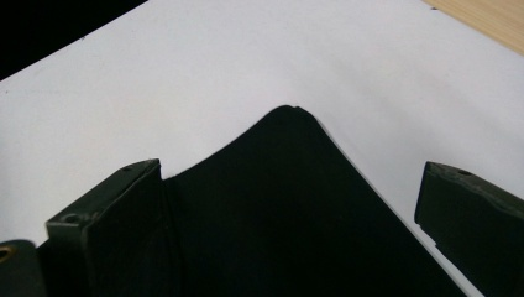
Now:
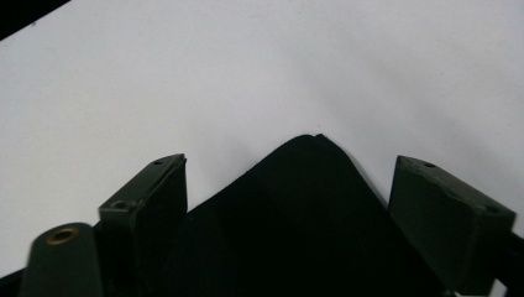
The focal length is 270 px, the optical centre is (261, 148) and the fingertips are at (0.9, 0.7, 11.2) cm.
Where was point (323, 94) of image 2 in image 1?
[300, 81]
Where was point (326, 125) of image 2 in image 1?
[302, 102]
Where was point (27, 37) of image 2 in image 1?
[79, 48]
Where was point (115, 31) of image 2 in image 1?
[147, 42]
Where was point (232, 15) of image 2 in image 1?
[236, 30]
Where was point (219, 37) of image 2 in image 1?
[226, 46]
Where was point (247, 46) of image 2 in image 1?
[246, 51]
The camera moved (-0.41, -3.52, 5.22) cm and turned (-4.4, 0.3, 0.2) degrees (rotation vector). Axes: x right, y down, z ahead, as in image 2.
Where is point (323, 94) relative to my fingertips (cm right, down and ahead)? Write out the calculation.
Same point in image 1: (300, 81)
Lens distortion: small
Corrected for the turn = (300, 81) rotated by (4.4, -0.3, -0.2) degrees = (299, 58)
Shift in y = 58 - 94 = -36 px
Pixels from centre = 58 - 148 = -90 px
Depth = (focal length * move down - pixels from centre * move ahead) / shift = (270 * (-3.52) - (-90) * 5.22) / (-36) = (-950.4 - (-469.8)) / (-36) = -480.6 / (-36) = 13.4 cm
Right of the camera = (x - centre x) * depth / focal length = (323 - 261) * 13.4 / 270 = 3.1 cm
Down from the camera = (y - centre y) * depth / focal length = (94 - 148) * 13.4 / 270 = -2.7 cm
From the fingertips = (right, down, depth) - fingertips = (3.1, -2.7, 13.4) - (0.9, 0.7, 11.2) = (2.2, -3.4, 2.2) cm
Between the fingers? no
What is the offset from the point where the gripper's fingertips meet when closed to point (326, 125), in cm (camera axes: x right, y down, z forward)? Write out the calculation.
Same point in image 1: (302, 102)
Lens distortion: small
Corrected for the turn = (302, 102) rotated by (4.4, -0.3, -0.2) degrees = (301, 80)
Shift in y = 80 - 125 = -45 px
Pixels from centre = 80 - 148 = -68 px
Depth = (focal length * move down - pixels from centre * move ahead) / shift = (270 * (-3.52) - (-68) * 5.22) / (-45) = (-950.4 - (-354.96)) / (-45) = -595.44 / (-45) = 13.2 cm
Right of the camera = (x - centre x) * depth / focal length = (326 - 261) * 13.2 / 270 = 3.2 cm
Down from the camera = (y - centre y) * depth / focal length = (125 - 148) * 13.2 / 270 = -1.1 cm
From the fingertips = (right, down, depth) - fingertips = (3.2, -1.1, 13.2) - (0.9, 0.7, 11.2) = (2.3, -1.8, 2.0) cm
Between the fingers? no
